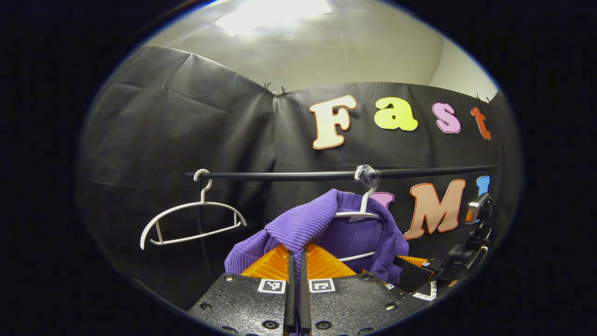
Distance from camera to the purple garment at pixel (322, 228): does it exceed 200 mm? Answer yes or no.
no
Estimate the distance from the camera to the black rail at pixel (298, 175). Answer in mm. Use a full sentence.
The black rail at pixel (298, 175) sits 250 mm from the camera.
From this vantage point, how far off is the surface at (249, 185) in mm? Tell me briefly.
The surface at (249, 185) is at a depth of 641 mm.
